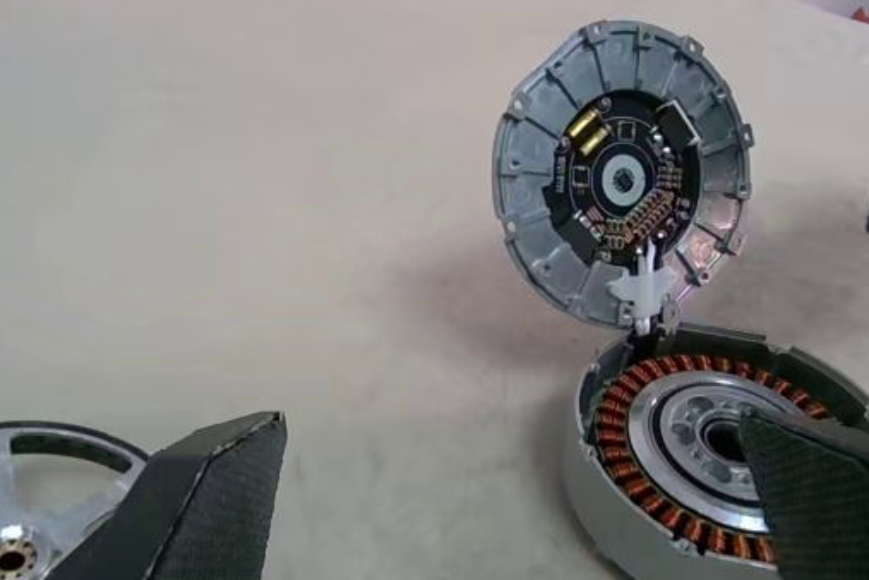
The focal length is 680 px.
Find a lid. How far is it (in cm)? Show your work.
Pixel: (621, 145)
Edge pixels: (595, 323), (648, 24)
Size in pixels = sqrt((648 - 595)**2 + (323 - 24)**2) = 304 px
Actual size ~ 8.2 cm
Distance = focal length * actual size / size in pixels = 680 * 8.2 / 304 = 18.3 cm
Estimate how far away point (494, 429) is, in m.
0.206
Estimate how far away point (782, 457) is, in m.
0.090
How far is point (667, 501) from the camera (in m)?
0.165
